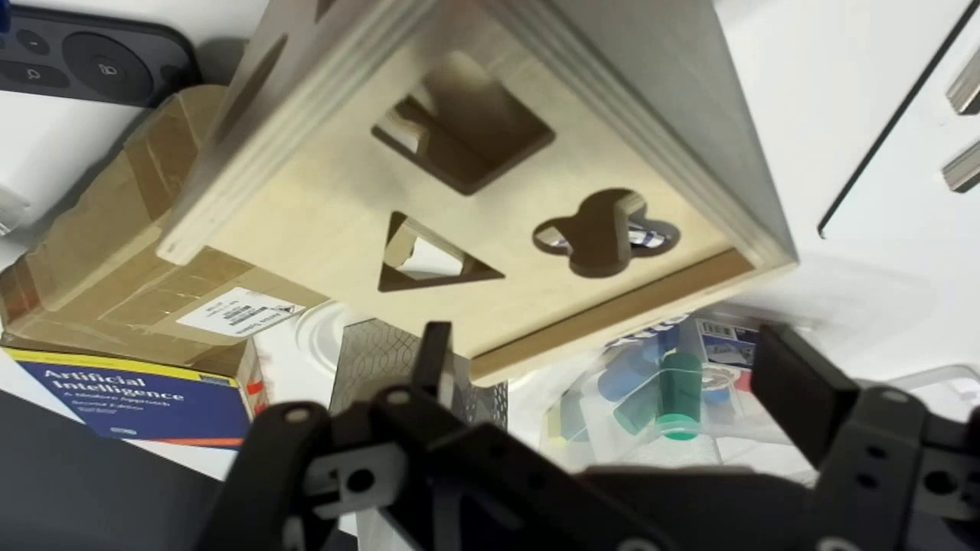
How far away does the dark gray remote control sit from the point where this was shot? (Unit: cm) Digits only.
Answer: 26.7
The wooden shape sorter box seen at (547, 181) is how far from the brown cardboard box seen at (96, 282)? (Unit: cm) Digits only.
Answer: 29.3
